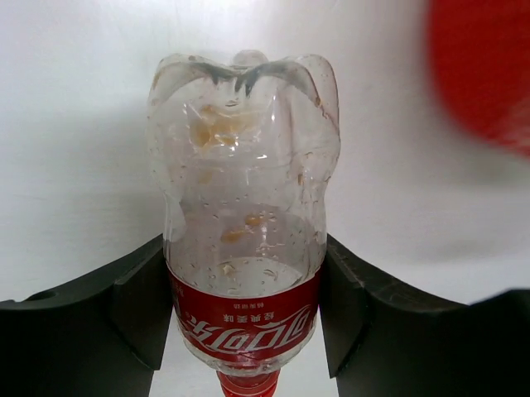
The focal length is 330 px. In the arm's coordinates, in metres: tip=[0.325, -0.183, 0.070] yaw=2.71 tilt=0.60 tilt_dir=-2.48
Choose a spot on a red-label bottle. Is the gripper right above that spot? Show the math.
Red-label bottle: at (243, 208)
Spot straight below the gripper: (247, 238)
Gap right in the image ≈ -0.010 m
Gap up in the image ≈ 0.032 m
Image right, in the arm's axes = (cos(yaw), sin(yaw)) = (cos(2.71), sin(2.71)) = (-0.908, 0.418)
Image up, in the arm's axes = (-sin(yaw), cos(yaw)) = (-0.418, -0.908)
Move = gap right · image right + gap up · image up = -0.010 · (-0.908, 0.418) + 0.032 · (-0.418, -0.908) = (-0.004, -0.033) m
Target = tip + move = (0.325, -0.183) + (-0.004, -0.033) = (0.321, -0.216) m
Length of the move = √((-0.004)² + (-0.033)²) = 0.033 m
Lined up (within 0.02 m)? 0.033 ≥ 0.02, so no
